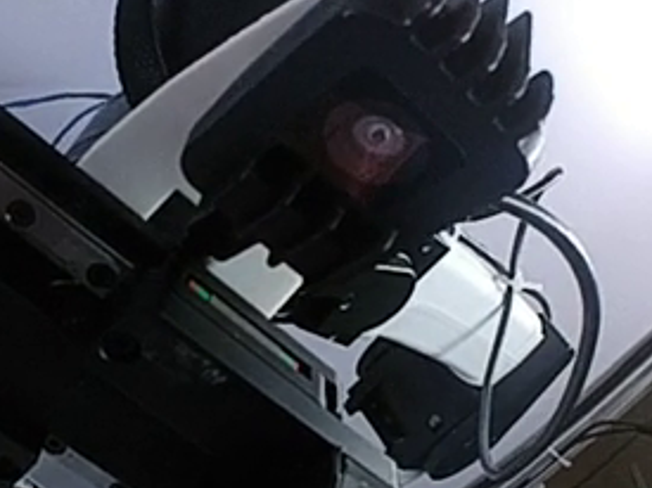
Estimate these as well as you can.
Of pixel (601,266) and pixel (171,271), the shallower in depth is pixel (171,271).
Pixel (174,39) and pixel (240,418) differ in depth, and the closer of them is pixel (240,418).
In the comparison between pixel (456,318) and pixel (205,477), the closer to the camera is pixel (205,477).
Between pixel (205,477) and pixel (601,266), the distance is 66 centimetres.
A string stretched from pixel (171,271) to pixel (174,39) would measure 8 centimetres.
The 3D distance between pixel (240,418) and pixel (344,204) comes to 5 centimetres.
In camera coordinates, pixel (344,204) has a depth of 13 centimetres.
